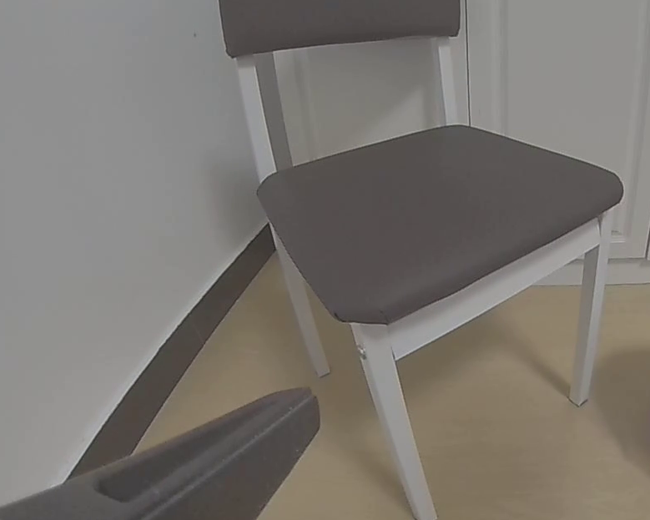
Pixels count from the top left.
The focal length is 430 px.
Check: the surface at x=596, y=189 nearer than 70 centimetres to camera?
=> yes
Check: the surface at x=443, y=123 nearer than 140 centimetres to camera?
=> yes
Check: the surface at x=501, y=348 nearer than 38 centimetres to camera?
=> no
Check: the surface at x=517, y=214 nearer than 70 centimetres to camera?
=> yes
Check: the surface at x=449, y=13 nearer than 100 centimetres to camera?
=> yes
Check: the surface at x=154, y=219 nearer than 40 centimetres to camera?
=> no
